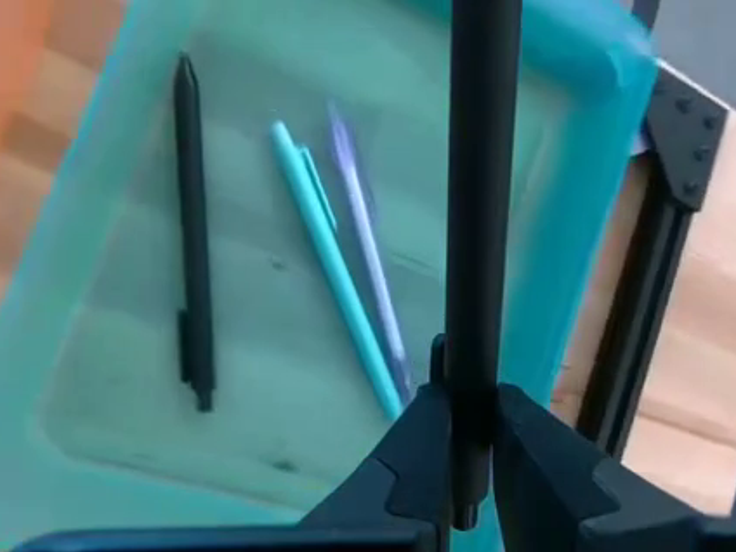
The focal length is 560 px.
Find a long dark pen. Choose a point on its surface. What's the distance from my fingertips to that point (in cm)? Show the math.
Where the fingertips would meet: pixel (476, 409), depth ≈ 10.9 cm
Long dark pen: pixel (193, 320), depth ≈ 23.3 cm
Forward = object depth - fingertip depth = 23.3 - 10.9 = 12.4 cm
Right of the fingertips ≈ -10.5 cm
Down from the fingertips ≈ -1.6 cm
Straight-line distance = √(forward² + right² + down²) = √(12.4² + (-10.5)² + (-1.6)²) = 16.3 cm
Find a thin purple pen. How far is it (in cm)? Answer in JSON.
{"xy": [339, 131], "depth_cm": 25.4}
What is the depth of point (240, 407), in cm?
24.9
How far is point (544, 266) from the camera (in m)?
0.284
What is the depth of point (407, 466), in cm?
7.2
